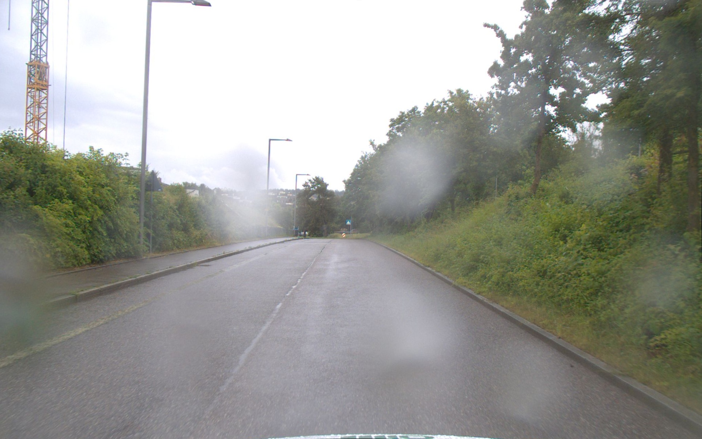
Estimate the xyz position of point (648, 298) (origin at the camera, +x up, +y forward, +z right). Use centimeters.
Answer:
(-89, 672, 332)

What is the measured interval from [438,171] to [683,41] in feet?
94.1

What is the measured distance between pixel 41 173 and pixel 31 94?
3605cm

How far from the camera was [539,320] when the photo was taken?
8.48 metres

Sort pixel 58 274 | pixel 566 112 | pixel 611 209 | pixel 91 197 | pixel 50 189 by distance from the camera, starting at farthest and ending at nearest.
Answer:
pixel 566 112 > pixel 91 197 > pixel 50 189 > pixel 58 274 > pixel 611 209

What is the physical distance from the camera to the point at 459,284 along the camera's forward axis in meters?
13.4

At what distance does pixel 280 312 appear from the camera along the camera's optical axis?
9.61 meters

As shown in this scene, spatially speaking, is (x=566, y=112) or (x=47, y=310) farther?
(x=566, y=112)

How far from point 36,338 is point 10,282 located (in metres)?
4.89

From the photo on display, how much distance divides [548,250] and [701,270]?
461 cm

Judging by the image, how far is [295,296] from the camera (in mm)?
11581

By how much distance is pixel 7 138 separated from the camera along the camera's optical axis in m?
15.4

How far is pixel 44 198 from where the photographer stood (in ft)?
48.3

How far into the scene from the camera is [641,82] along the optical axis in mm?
8145

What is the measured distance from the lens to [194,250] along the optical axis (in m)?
25.1

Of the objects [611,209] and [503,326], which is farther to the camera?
[611,209]

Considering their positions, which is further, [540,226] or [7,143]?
[7,143]

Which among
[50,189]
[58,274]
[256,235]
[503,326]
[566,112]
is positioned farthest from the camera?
[256,235]

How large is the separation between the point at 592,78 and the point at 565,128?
1322 cm

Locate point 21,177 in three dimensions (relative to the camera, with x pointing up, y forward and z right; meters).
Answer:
(0.83, 13.60, -7.73)

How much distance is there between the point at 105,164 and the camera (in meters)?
17.5

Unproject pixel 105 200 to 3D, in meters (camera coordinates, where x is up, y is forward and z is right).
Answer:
(0.41, 16.06, -6.84)

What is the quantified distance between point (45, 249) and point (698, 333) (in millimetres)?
13043
